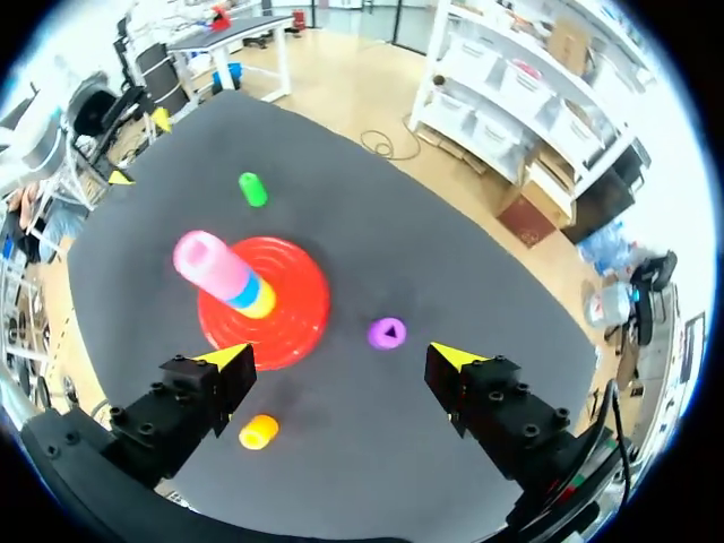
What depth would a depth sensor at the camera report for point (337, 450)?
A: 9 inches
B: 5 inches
A
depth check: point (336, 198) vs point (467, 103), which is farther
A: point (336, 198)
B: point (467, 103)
B
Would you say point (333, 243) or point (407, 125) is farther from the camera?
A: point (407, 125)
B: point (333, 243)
A
